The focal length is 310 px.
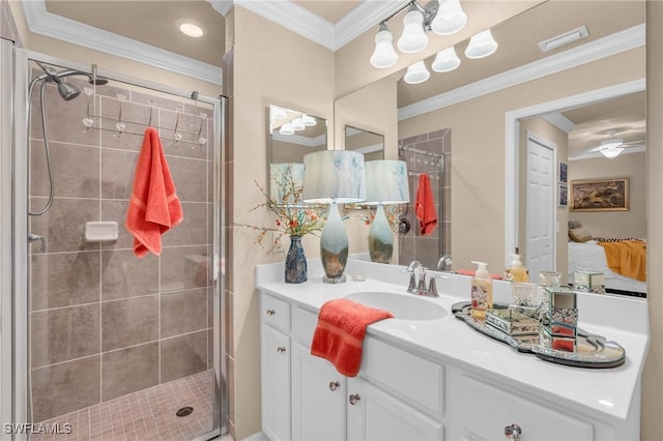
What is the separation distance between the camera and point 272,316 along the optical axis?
1.62m

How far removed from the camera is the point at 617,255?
111 cm

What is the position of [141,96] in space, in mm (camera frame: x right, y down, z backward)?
(-1270, -827, -2078)

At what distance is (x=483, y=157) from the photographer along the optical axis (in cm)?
145

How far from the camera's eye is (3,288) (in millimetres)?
1211

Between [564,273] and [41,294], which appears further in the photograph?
[41,294]

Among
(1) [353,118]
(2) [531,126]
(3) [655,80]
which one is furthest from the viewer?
(1) [353,118]

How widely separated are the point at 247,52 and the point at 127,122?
0.99 metres

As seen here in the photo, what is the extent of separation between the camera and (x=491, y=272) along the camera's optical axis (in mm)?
1405

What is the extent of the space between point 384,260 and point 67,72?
5.97ft

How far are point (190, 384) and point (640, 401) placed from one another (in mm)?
2461

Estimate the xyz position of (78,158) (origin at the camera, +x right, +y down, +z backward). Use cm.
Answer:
(-156, -38, -192)

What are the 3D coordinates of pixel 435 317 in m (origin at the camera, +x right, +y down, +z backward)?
(0.45, 0.42, -1.34)

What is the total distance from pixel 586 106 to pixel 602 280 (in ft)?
2.11

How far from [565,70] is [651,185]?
0.51 m

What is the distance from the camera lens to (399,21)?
1772mm

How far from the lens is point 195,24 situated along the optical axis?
6.39ft

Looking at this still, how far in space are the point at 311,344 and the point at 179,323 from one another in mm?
1452

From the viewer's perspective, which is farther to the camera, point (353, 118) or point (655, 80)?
point (353, 118)

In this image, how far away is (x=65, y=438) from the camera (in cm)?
174

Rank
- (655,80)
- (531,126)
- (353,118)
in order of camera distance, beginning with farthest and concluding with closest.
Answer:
(353,118), (531,126), (655,80)

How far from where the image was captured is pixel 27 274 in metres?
1.32

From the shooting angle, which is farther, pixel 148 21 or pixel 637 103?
pixel 148 21
